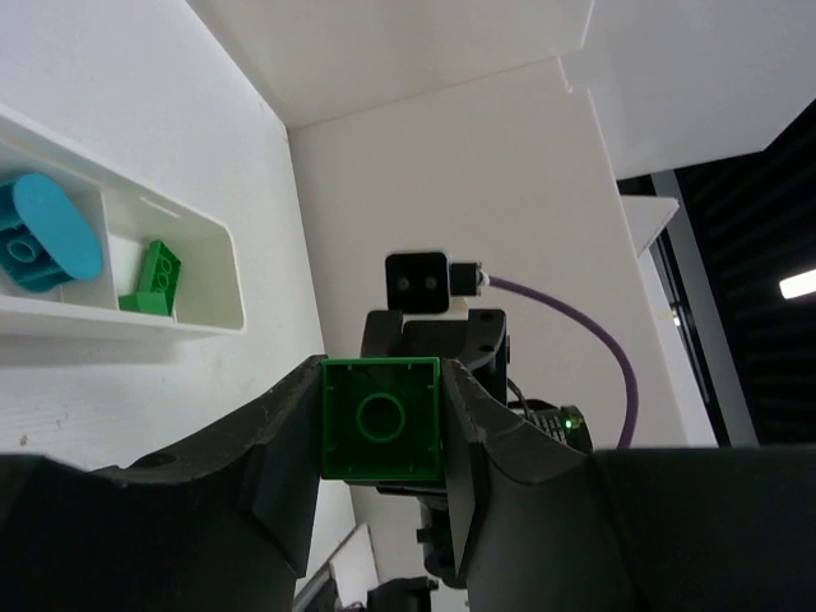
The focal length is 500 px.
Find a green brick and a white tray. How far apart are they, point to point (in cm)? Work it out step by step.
Green brick: at (380, 402), depth: about 13.0 cm
White tray: at (129, 216), depth: about 35.1 cm
Gap across the image: about 21.3 cm
Depth gap = 35.1 - 13.0 = 22.1 cm
Straight-line distance = sqrt(gap across the image^2 + depth gap^2) = sqrt(21.3^2 + 22.1^2) = 30.7 cm
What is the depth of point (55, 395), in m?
0.290
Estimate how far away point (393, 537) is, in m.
0.821
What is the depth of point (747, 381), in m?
4.261
